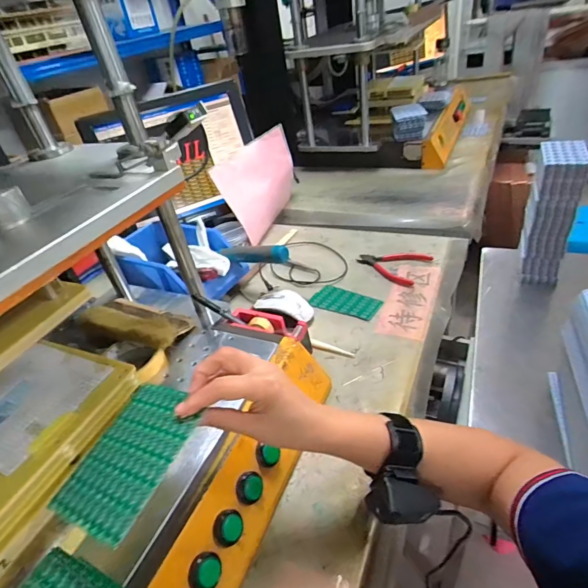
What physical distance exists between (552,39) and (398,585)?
225.3cm

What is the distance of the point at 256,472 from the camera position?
43.9 cm

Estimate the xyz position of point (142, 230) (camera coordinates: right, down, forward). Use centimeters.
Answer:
(-32.3, -13.6, 84.3)

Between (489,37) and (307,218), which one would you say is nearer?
(307,218)

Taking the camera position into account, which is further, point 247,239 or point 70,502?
point 247,239

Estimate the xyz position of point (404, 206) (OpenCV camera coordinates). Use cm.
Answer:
(28.9, -22.7, 103.3)

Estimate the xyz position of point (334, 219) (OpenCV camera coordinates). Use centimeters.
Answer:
(10.8, -19.9, 106.1)

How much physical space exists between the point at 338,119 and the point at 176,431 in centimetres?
155.6

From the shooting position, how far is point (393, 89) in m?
1.274

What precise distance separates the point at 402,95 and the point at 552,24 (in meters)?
1.084

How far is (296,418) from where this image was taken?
0.343 meters

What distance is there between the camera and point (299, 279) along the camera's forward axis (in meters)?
0.814

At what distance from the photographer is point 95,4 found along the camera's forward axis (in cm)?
40.7

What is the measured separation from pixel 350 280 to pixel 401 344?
8.08 inches

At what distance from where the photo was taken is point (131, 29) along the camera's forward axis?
1.900 m

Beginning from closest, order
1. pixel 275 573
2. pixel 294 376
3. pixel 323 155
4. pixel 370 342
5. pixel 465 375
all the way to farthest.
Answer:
pixel 275 573, pixel 294 376, pixel 370 342, pixel 465 375, pixel 323 155

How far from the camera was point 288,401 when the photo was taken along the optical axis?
0.343 metres

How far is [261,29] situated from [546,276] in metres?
0.999

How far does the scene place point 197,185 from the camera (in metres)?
0.908

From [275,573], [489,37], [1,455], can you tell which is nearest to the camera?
[1,455]

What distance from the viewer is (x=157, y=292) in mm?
746

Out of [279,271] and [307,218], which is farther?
[307,218]

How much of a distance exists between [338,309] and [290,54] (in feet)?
2.583
